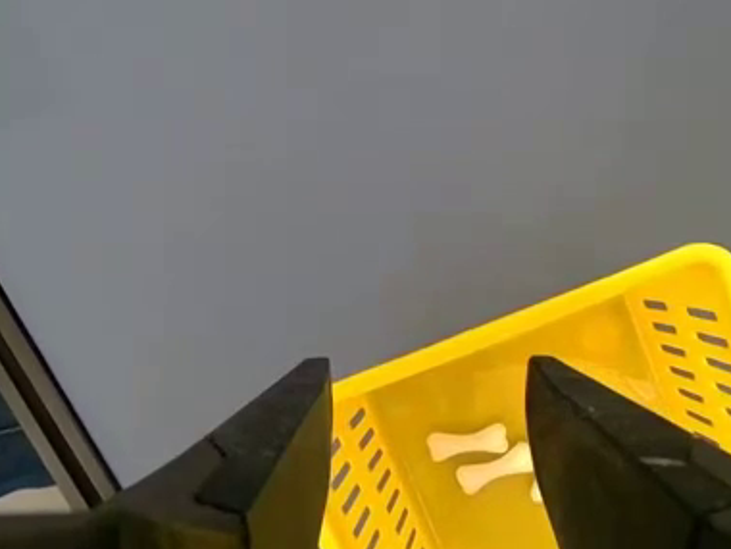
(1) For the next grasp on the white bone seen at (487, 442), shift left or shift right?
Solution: right
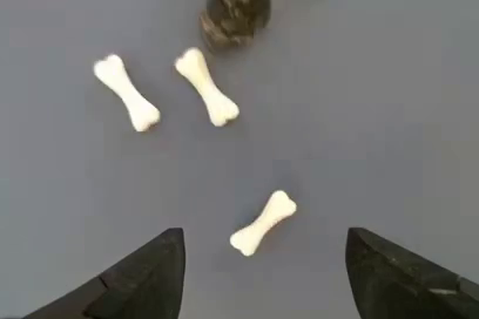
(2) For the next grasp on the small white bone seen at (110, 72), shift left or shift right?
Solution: left
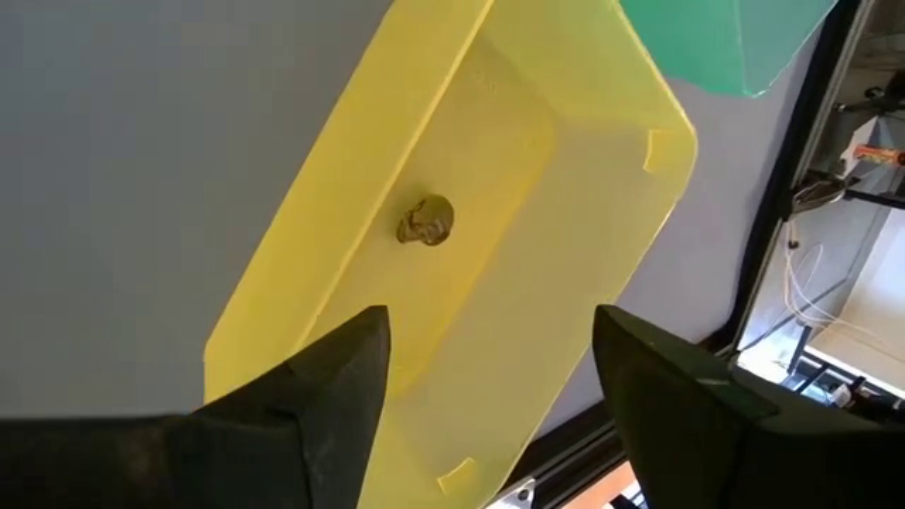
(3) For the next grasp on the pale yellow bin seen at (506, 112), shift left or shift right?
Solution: right
